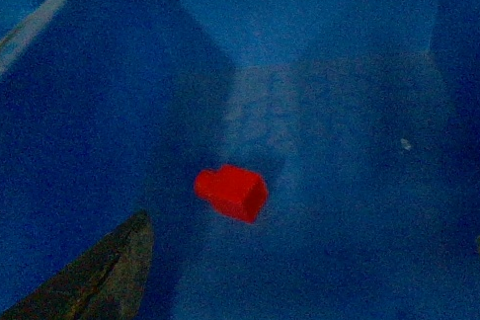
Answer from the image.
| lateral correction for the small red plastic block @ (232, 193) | left |
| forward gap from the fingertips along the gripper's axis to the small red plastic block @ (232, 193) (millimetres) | 176 |
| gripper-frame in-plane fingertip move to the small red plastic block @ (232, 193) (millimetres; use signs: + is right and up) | (-49, -129) |
